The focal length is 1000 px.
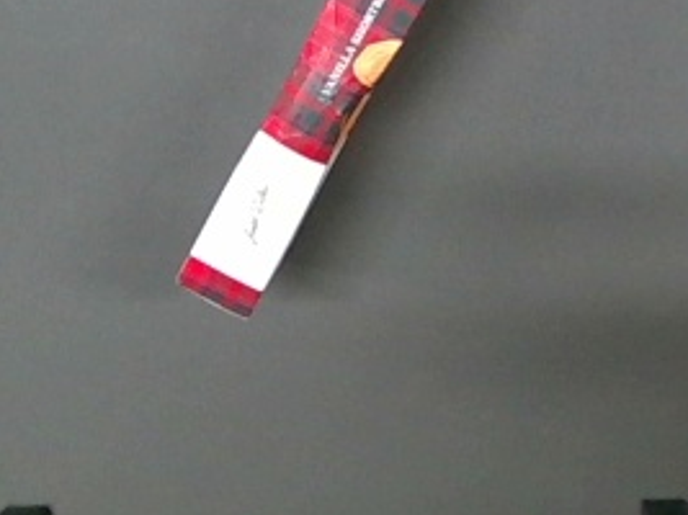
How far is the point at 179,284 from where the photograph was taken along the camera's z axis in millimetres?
601

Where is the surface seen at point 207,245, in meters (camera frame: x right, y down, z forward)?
(-0.068, -0.006, 0.509)

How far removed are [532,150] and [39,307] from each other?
0.975 feet

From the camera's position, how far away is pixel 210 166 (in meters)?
0.569

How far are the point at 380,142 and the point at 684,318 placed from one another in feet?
0.672

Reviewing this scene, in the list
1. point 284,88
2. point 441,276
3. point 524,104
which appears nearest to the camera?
point 284,88

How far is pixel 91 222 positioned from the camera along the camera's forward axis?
22.70 inches

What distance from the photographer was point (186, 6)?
0.532 m

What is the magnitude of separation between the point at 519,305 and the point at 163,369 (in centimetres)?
21.2

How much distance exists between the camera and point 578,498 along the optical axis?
61.8 centimetres

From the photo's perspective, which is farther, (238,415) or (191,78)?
(238,415)

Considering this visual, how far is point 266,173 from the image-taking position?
0.493 meters

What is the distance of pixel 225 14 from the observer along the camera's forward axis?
1.746 feet

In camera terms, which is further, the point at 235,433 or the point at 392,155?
the point at 235,433

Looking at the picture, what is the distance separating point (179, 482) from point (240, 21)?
0.926 feet

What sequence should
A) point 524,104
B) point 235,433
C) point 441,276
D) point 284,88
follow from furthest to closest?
1. point 235,433
2. point 441,276
3. point 524,104
4. point 284,88

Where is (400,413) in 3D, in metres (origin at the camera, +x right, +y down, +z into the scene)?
(0.035, 0.092, 0.603)

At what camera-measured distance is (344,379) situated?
598 mm

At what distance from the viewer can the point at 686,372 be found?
585mm

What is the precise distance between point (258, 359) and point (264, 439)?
0.172ft

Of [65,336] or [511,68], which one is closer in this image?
[511,68]

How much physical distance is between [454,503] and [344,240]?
0.182 metres

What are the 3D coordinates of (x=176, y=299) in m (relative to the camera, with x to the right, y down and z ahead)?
(-0.097, 0.024, 0.600)
